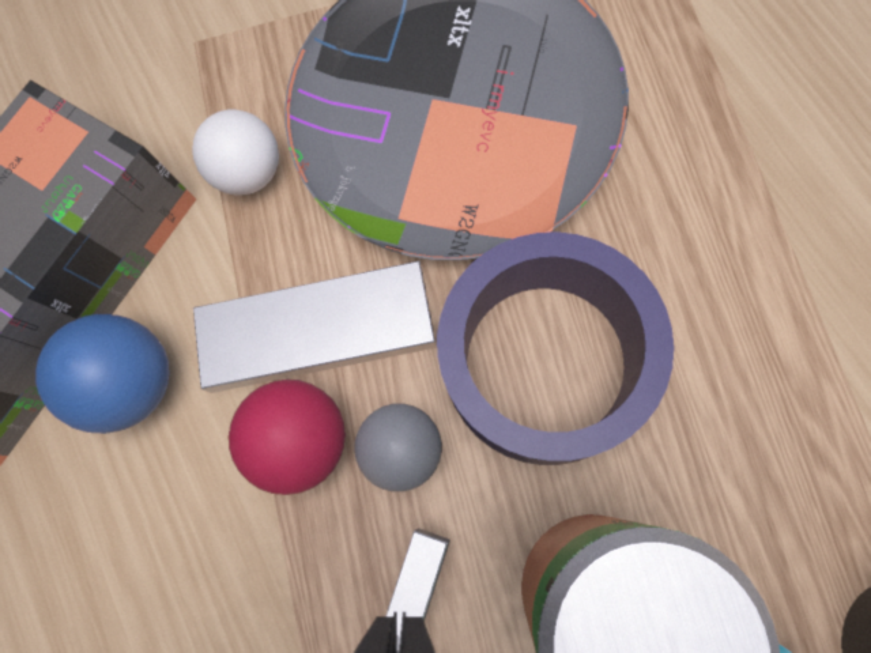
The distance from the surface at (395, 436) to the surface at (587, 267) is 4.4 inches.
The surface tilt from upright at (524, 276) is 0 deg.
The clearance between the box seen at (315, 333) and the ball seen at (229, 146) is 2.1 inches.
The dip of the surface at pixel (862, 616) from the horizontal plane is 89 deg.
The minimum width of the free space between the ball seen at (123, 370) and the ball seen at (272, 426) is 1.6 inches.
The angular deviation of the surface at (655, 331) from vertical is 90 deg.
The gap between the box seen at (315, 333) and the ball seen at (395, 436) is 1.1 inches.
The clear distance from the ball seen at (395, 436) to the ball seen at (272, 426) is 0.2 inches.
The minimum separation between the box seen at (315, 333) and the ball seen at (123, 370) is 0.5 inches.
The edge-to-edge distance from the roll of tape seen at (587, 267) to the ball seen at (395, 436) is 0.5 inches.
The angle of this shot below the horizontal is 75 deg.
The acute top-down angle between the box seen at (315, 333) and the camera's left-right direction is 11 deg.
